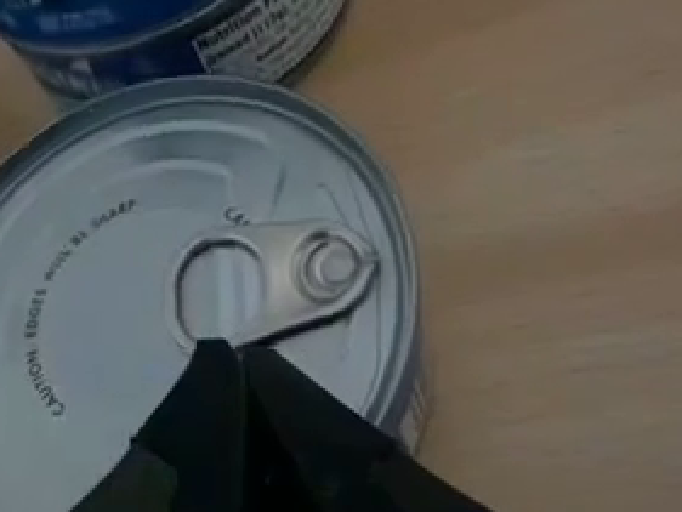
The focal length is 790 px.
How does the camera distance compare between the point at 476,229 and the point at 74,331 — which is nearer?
the point at 74,331

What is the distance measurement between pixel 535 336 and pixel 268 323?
0.05m

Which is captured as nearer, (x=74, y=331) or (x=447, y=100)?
(x=74, y=331)

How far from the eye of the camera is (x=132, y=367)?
0.12 meters

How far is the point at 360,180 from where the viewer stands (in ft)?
0.43

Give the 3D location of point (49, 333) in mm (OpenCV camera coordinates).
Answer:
(-49, 13, 126)

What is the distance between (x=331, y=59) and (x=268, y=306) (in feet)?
0.27

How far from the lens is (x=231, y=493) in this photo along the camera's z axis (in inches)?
2.58

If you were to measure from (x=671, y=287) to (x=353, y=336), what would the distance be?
6.1cm

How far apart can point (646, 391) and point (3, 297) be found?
110 mm

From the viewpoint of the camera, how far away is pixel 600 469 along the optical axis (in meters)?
0.14

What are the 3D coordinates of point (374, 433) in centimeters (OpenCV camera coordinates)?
(0.3, 1.8, 8.1)

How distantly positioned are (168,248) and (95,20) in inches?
1.89

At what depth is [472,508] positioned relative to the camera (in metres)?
0.07

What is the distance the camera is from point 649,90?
0.546 ft

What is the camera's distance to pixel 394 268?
0.12 m

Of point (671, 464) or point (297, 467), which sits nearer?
point (297, 467)

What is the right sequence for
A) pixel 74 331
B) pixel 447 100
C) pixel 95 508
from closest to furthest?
pixel 95 508
pixel 74 331
pixel 447 100

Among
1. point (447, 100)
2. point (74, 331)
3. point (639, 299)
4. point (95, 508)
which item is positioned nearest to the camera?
point (95, 508)

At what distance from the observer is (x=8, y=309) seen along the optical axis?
130 mm

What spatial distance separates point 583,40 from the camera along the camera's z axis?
174 millimetres

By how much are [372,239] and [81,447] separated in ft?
0.18

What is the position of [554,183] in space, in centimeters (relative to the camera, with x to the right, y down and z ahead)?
(4.0, -1.4, 16.1)
